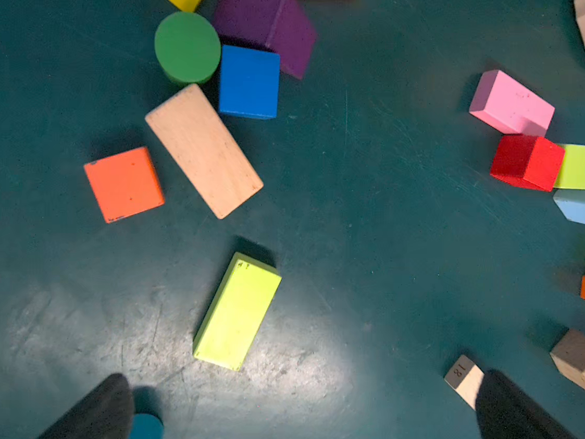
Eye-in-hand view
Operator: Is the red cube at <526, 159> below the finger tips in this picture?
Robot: No
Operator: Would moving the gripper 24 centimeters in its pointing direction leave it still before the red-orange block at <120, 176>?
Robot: No
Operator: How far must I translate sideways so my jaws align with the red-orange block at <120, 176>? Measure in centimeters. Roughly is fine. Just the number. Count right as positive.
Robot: -9
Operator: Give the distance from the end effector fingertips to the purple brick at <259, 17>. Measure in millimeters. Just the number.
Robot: 156
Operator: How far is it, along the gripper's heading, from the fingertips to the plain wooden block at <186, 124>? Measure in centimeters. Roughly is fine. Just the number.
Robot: 10
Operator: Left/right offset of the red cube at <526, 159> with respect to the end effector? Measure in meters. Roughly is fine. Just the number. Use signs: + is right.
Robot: +0.15
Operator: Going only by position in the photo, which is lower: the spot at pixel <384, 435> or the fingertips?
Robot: The spot at pixel <384, 435>
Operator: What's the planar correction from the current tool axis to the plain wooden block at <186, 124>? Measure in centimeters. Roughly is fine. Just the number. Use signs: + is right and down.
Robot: -6, -3
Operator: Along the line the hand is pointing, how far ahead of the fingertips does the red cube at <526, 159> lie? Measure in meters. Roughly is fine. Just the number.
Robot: 0.16
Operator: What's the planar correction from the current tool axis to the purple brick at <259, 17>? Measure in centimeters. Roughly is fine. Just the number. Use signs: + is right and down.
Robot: -2, -8
